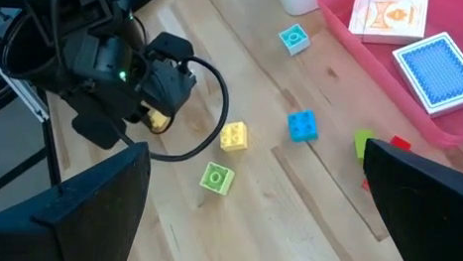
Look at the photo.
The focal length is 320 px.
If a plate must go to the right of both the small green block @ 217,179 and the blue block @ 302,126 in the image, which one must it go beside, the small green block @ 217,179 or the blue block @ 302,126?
The blue block
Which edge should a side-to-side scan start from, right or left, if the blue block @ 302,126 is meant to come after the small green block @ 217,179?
Left
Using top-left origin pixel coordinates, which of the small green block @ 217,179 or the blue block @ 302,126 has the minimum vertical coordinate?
The blue block
